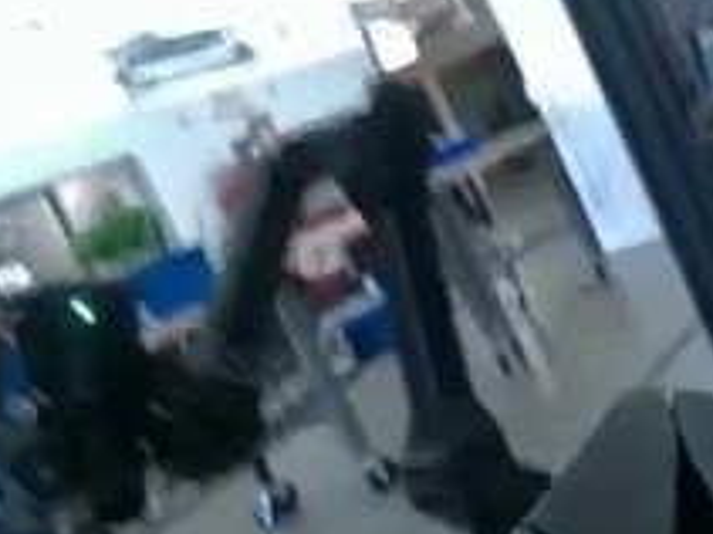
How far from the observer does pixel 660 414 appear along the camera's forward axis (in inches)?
3.74

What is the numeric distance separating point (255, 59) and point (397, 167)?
4600 mm

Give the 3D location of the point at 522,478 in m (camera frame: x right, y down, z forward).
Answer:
(0.122, 0.153, 0.787)

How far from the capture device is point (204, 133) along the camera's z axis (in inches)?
207.38

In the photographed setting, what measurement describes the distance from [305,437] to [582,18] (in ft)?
13.50

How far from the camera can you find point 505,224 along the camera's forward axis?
5489mm

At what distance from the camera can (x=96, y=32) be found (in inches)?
202.98

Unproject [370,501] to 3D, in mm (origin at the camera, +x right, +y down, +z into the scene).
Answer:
(74, 903, 4303)

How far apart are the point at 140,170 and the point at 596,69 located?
475.6cm

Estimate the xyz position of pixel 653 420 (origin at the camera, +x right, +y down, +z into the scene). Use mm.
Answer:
(26, 13, 93)

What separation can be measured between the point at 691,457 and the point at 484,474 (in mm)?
708

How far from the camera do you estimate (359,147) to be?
0.79 metres

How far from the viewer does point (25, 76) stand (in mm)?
5130

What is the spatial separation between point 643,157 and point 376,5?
15.905ft

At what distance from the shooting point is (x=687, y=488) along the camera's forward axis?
3.20 inches

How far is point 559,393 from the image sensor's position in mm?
4287

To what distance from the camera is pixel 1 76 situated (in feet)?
16.77
